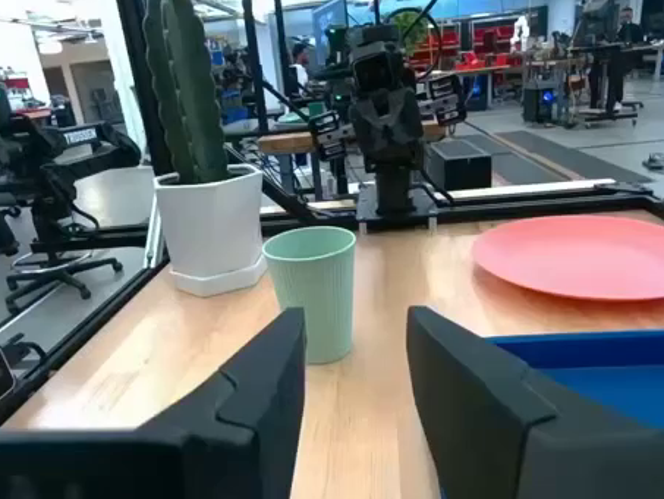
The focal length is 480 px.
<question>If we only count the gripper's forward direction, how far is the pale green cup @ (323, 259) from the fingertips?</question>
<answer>Roughly 251 millimeters.</answer>
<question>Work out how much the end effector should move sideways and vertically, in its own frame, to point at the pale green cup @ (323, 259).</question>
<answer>8 millimeters left, 86 millimeters down.</answer>
